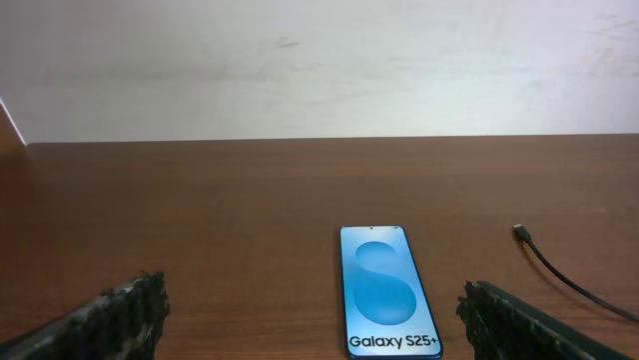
> how should u move the fingers to reach the phone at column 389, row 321 (side, height, depth)
Measure in mm. No need to be exact. Write numbers in words.
sixty millimetres right, one hundred fifty-six millimetres down and one hundred twenty-four millimetres forward
